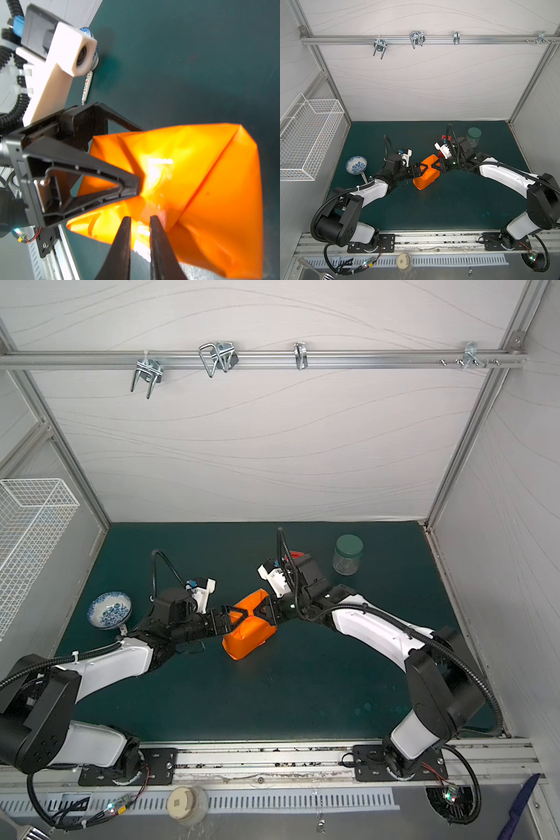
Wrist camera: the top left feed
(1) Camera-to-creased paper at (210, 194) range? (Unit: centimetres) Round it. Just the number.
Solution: 10
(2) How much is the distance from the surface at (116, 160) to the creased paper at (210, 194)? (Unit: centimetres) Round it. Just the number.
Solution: 8
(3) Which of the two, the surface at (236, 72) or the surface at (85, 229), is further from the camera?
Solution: surface at (236, 72)
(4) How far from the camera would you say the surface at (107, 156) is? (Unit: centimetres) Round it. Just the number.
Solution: 14
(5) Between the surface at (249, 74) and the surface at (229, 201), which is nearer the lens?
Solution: surface at (229, 201)
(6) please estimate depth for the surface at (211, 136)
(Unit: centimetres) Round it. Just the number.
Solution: 11
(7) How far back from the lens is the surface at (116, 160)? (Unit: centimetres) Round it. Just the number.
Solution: 13
